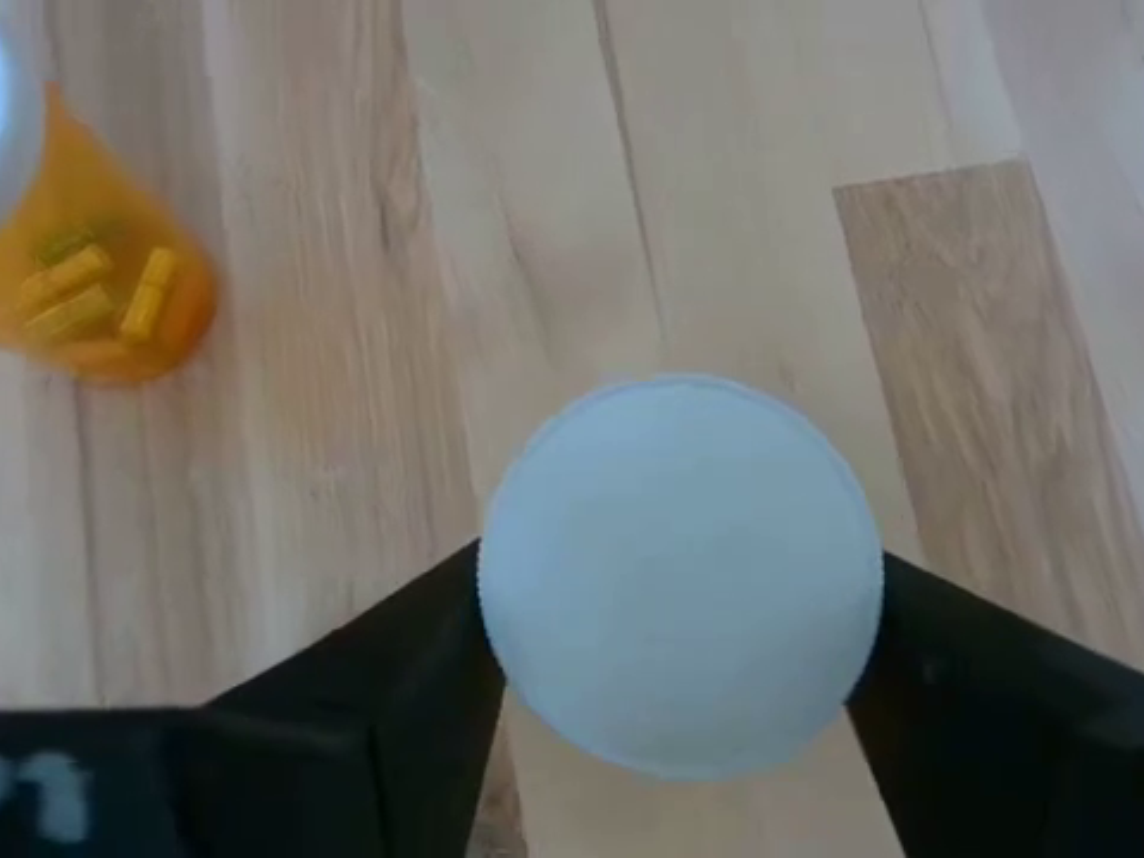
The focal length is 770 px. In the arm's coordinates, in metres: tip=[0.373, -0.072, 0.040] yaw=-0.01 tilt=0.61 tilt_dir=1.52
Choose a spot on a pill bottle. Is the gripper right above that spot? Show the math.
Pill bottle: at (680, 573)
Going straight down, the gripper lands at: (675, 571)
Error right in the image ≈ -0.002 m
Error up in the image ≈ -0.003 m
Image right, in the arm's axes = (cos(yaw), sin(yaw)) = (cos(-0.01), sin(-0.01)) = (1.000, -0.010)
Image up, in the arm's axes = (-sin(yaw), cos(yaw)) = (0.010, 1.000)
Move = error right × image right + error up × image up = -0.002 × (1.000, -0.010) + (-0.003) × (0.010, 1.000) = (-0.002, -0.003) m
Goal = tip + move = (0.373, -0.072) + (-0.002, -0.003) = (0.371, -0.075) m
Length of the move = √((-0.002)² + (-0.003)²) = 0.004 m
Lined up (within 0.02 m)? 0.004 < 0.02, so yes
